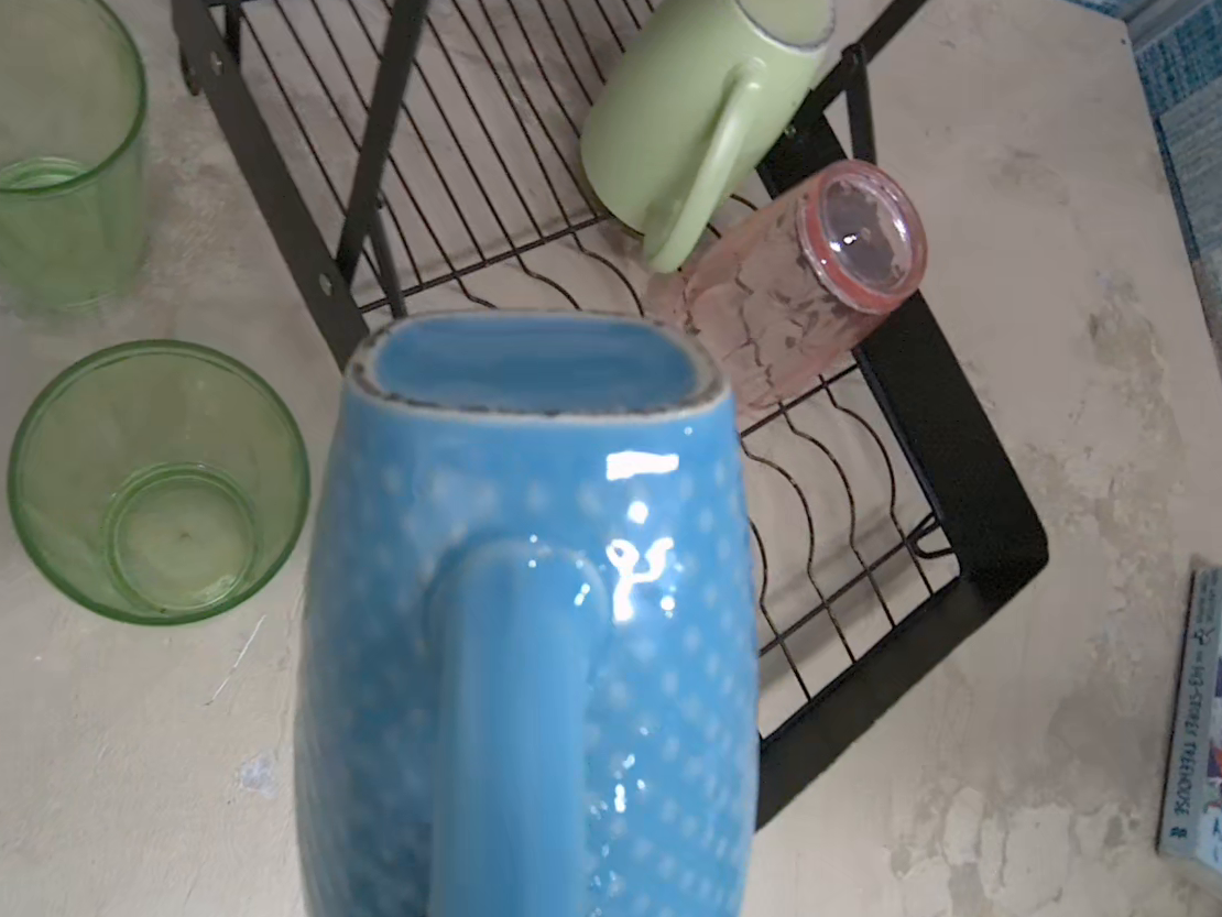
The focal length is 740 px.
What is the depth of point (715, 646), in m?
0.088
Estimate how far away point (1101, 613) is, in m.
0.480
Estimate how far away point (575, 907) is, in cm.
6.6
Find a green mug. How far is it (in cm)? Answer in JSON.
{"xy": [696, 106], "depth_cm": 32.6}
